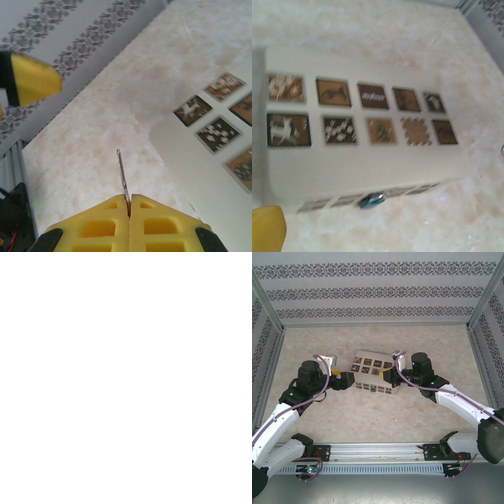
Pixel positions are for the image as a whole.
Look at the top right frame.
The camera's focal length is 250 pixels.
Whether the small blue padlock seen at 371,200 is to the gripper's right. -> No.
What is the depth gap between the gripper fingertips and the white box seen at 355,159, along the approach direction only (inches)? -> 5.9 in.
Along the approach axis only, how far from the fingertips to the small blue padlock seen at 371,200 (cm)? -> 15.9 cm.
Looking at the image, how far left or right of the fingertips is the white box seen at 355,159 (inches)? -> Left: 1.7 in.
